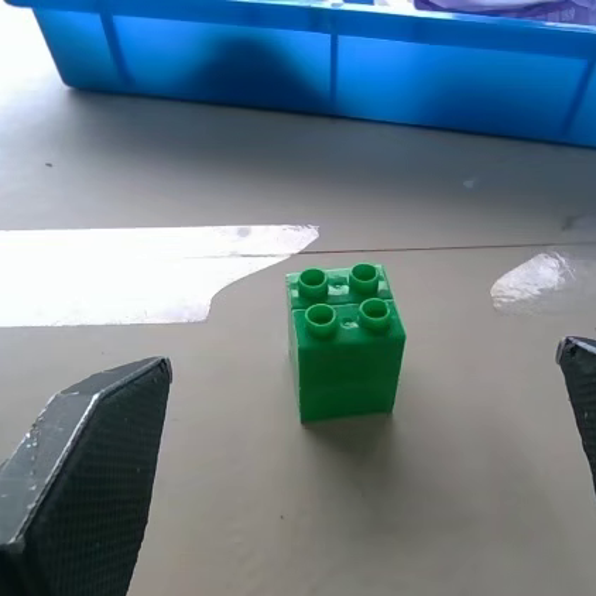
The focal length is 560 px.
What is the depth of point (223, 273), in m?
0.22
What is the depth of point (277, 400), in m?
0.18
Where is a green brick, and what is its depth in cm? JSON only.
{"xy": [346, 328], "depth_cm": 15.3}
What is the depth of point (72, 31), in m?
0.27
